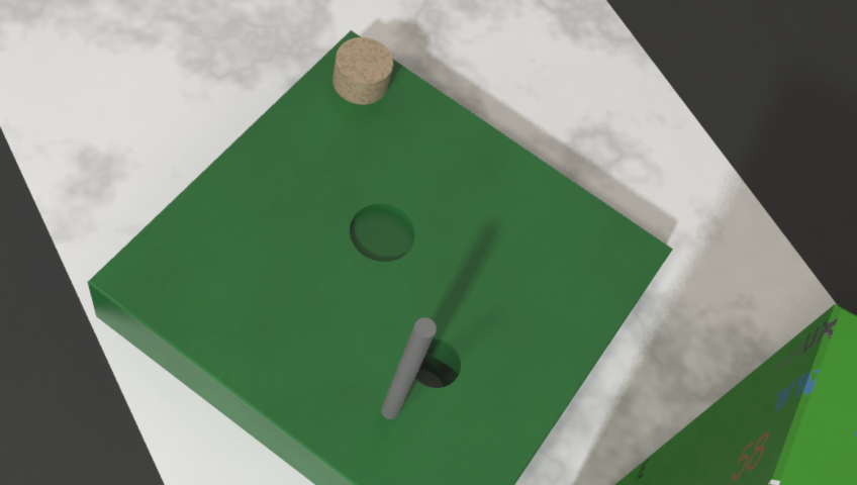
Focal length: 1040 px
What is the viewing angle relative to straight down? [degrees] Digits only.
30
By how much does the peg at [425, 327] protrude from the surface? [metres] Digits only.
0.053
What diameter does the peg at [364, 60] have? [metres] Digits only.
0.017
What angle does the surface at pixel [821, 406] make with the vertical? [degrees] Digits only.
90
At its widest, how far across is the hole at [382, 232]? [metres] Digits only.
0.019
